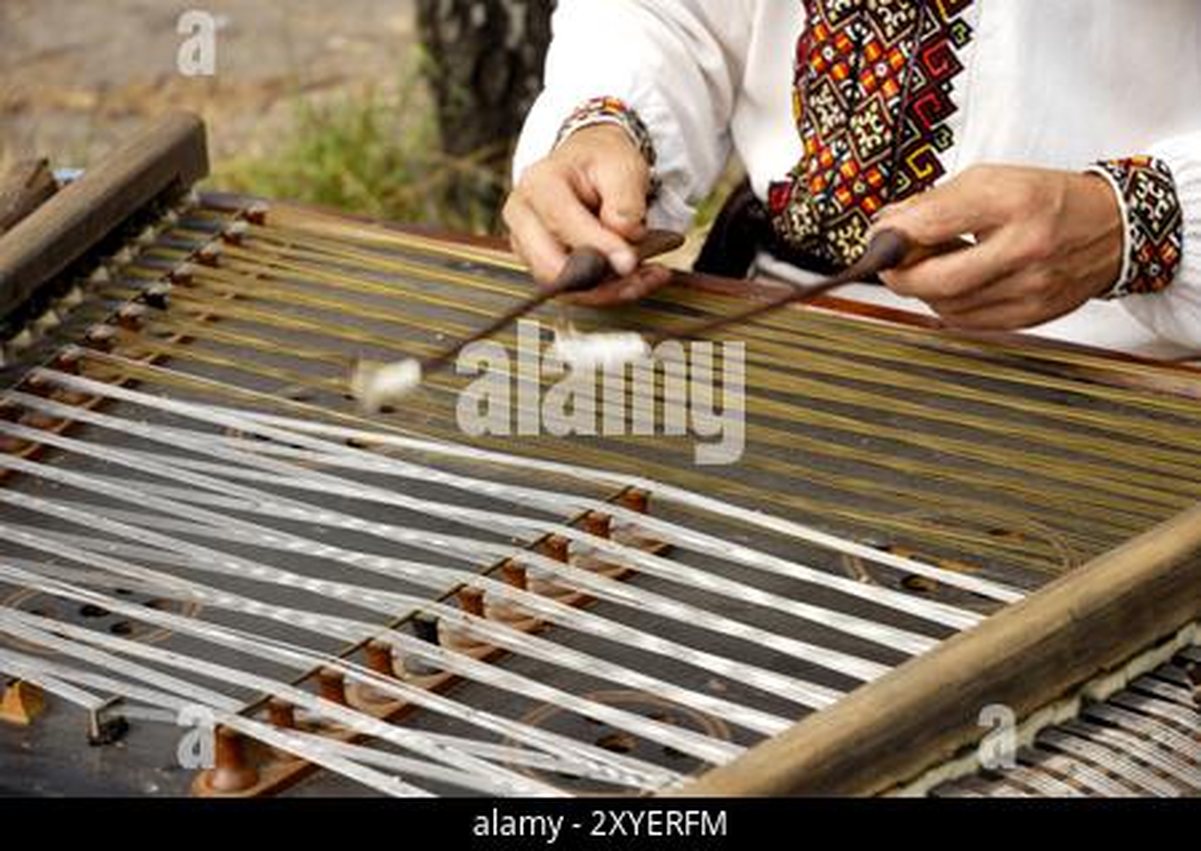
Depth of the embroidered cuff at (1146, 225) from the viewer in meters? Format: JSON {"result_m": 1.80}
the camera and the point at (204, 428) less than 4 meters apart? Format: JSON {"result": true}
what depth is the point at (102, 486) at
(in meters) Format: JSON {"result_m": 1.66}
Please report the distance between the lens and the point at (358, 401). (in meters) Format: JSON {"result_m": 1.73}
please estimate depth for the point at (954, 492)
(in meters) Format: JSON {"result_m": 1.64}
Length of the straight line joining the embroidered cuff at (1146, 225) and the point at (204, 428) in meters? Format: JSON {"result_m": 0.53}
